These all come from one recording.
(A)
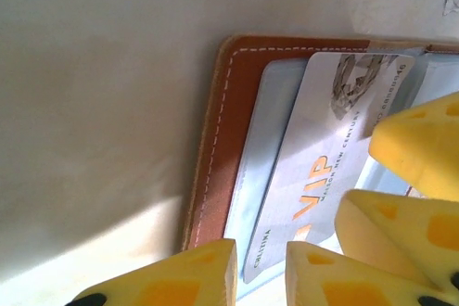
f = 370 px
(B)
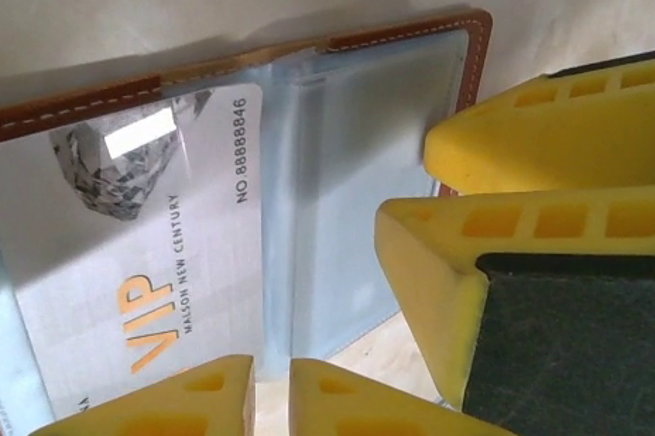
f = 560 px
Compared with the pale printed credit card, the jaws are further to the right in the image.
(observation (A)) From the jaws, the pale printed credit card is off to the right as seen in the photo.
